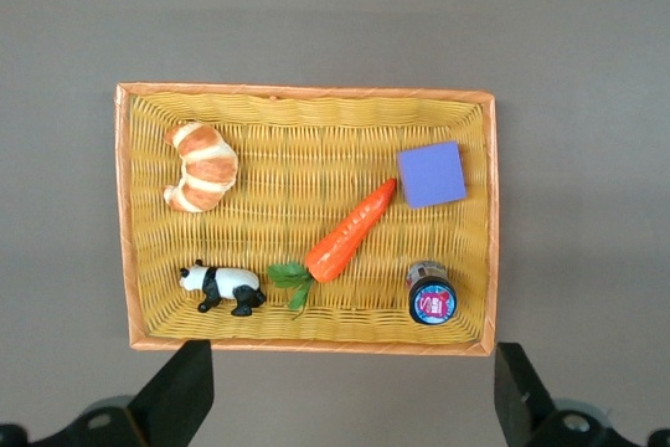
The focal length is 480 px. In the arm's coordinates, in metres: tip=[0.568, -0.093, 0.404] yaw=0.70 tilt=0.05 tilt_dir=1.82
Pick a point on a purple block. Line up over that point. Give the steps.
Purple block: pixel (431, 170)
Where the gripper would land: (368, 228)
Gap right in the image ~ 0.068 m
Gap up in the image ~ 0.065 m
Image right, in the arm's axes = (cos(yaw), sin(yaw)) = (cos(0.70), sin(0.70)) = (0.765, 0.644)
Image up, in the arm's axes = (-sin(yaw), cos(yaw)) = (-0.644, 0.765)
Move = gap right * image right + gap up * image up = 0.068 * (0.765, 0.644) + 0.065 * (-0.644, 0.765) = (0.010, 0.094) m
Goal = tip + move = (0.568, -0.093) + (0.010, 0.094) = (0.578, 0.001) m
Length of the move = sqrt(0.010**2 + 0.094**2) = 0.095 m
Lined up before moving (within 0.02 m)? 0.095 >= 0.02, so no
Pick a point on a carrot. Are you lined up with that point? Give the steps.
Carrot: pixel (331, 255)
Where the gripper would land: (368, 228)
Gap right in the image ~ -0.040 m
Gap up in the image ~ -0.026 m
Image right, in the arm's axes = (cos(yaw), sin(yaw)) = (cos(0.70), sin(0.70)) = (0.765, 0.644)
Image up, in the arm's axes = (-sin(yaw), cos(yaw)) = (-0.644, 0.765)
Move = gap right * image right + gap up * image up = -0.040 * (0.765, 0.644) + (-0.026) * (-0.644, 0.765) = (-0.014, -0.046) m
Goal = tip + move = (0.568, -0.093) + (-0.014, -0.046) = (0.554, -0.139) m
Length of the move = sqrt((-0.014)**2 + (-0.046)**2) = 0.048 m
Lined up (within 0.02 m)? 0.048 >= 0.02, so no
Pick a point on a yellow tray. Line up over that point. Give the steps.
Yellow tray: pixel (314, 147)
Where the gripper would land: (368, 228)
Gap right in the image ~ -0.061 m
Gap up in the image ~ 0.094 m
Image right, in the arm's axes = (cos(yaw), sin(yaw)) = (cos(0.70), sin(0.70)) = (0.765, 0.644)
Image up, in the arm's axes = (-sin(yaw), cos(yaw)) = (-0.644, 0.765)
Move = gap right * image right + gap up * image up = -0.061 * (0.765, 0.644) + 0.094 * (-0.644, 0.765) = (-0.107, 0.033) m
Goal = tip + move = (0.568, -0.093) + (-0.107, 0.033) = (0.461, -0.060) m
Length of the move = sqrt((-0.107)**2 + 0.033**2) = 0.112 m
Lined up before moving (within 0.02 m)? 0.112 >= 0.02, so no
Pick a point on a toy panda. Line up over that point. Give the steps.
Toy panda: pixel (232, 283)
Where the gripper would land: (368, 228)
Gap right in the image ~ -0.153 m
Gap up in the image ~ -0.056 m
Image right, in the arm's axes = (cos(yaw), sin(yaw)) = (cos(0.70), sin(0.70)) = (0.765, 0.644)
Image up, in the arm's axes = (-sin(yaw), cos(yaw)) = (-0.644, 0.765)
Move = gap right * image right + gap up * image up = -0.153 * (0.765, 0.644) + (-0.056) * (-0.644, 0.765) = (-0.081, -0.141) m
Goal = tip + move = (0.568, -0.093) + (-0.081, -0.141) = (0.487, -0.234) m
Length of the move = sqrt((-0.081)**2 + (-0.141)**2) = 0.163 m
Lined up before moving (within 0.02 m)? 0.163 >= 0.02, so no
